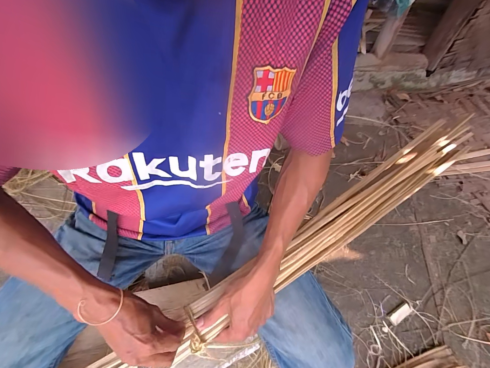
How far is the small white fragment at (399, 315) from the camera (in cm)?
68.3
